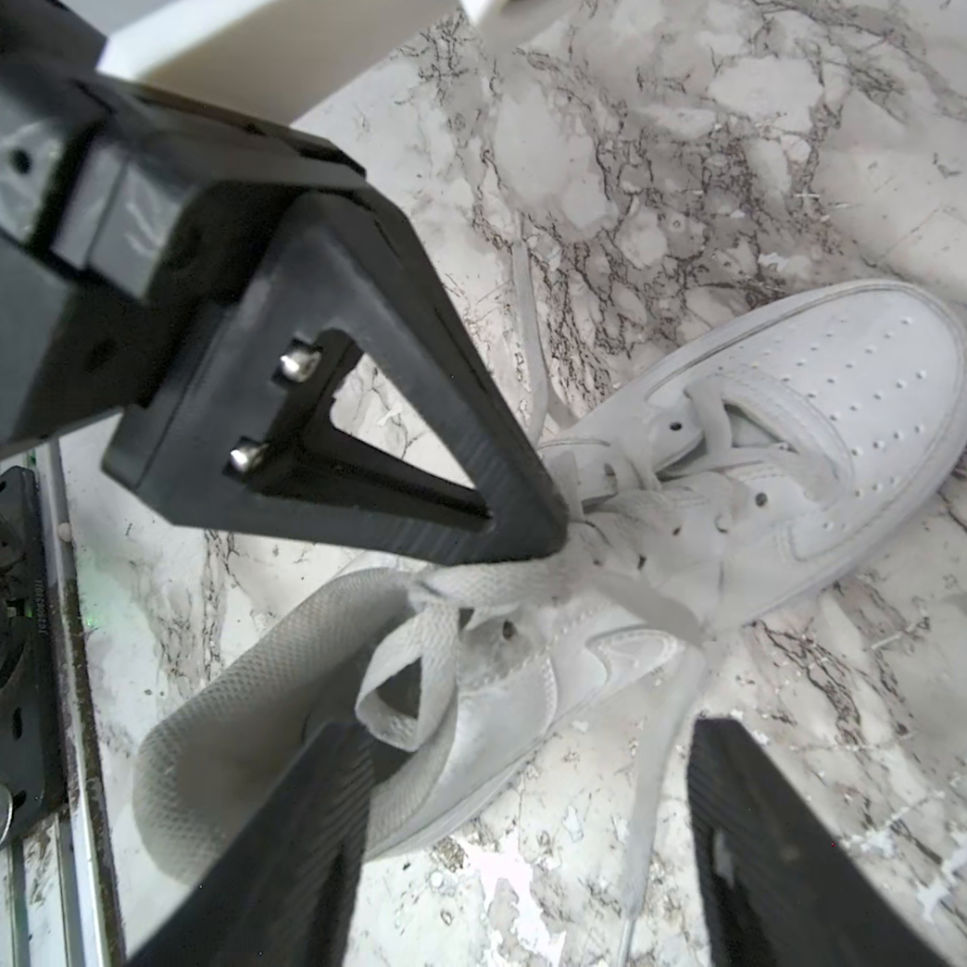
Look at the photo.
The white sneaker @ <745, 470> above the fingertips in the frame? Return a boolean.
True

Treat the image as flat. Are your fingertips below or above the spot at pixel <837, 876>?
Above

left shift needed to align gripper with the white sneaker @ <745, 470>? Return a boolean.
False

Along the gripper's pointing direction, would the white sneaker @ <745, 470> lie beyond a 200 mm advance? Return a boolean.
False

